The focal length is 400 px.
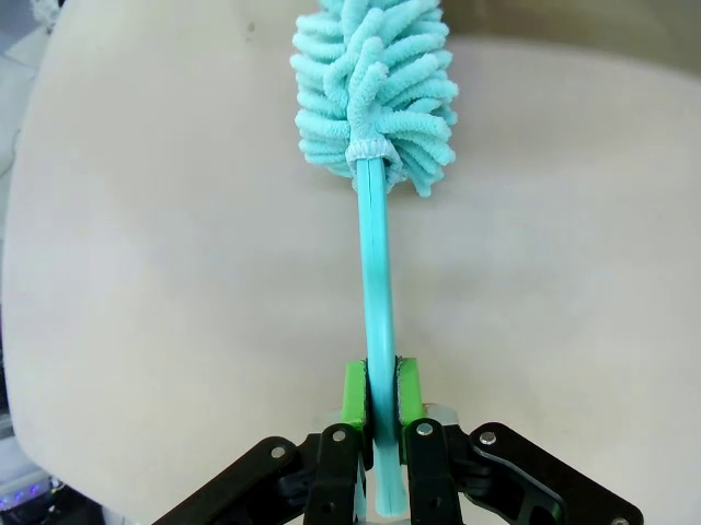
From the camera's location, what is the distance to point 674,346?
197 millimetres

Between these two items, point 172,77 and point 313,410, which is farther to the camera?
point 172,77

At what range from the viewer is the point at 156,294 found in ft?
0.89

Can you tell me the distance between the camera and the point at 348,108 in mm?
130

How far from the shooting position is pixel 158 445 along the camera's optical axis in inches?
10.63

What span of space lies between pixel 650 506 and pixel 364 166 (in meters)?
0.30

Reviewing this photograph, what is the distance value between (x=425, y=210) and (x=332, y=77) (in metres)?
0.12

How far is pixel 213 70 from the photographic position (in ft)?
0.87

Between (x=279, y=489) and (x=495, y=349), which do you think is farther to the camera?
(x=495, y=349)

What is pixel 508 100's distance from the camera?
22.3 cm

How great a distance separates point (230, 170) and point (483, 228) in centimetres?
17.1

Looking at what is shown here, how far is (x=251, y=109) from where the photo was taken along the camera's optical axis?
10.15 inches

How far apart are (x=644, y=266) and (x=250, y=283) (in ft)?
0.84

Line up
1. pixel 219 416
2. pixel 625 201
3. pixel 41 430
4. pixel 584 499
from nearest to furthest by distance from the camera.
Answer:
pixel 584 499
pixel 625 201
pixel 219 416
pixel 41 430

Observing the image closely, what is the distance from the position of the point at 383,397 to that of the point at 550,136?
0.19 m

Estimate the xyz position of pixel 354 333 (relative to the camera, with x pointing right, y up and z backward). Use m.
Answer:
(-0.001, -0.039, -0.240)

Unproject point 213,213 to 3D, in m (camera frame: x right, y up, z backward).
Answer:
(-0.099, 0.039, -0.262)

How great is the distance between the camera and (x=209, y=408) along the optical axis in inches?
10.23

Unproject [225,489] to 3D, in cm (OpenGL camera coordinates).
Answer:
(-3.4, -5.7, -8.8)

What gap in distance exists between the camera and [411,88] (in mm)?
135

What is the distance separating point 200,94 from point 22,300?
29.1 cm

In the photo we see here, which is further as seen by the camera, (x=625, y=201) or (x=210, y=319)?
(x=210, y=319)

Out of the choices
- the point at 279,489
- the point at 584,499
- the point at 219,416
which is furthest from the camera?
the point at 219,416
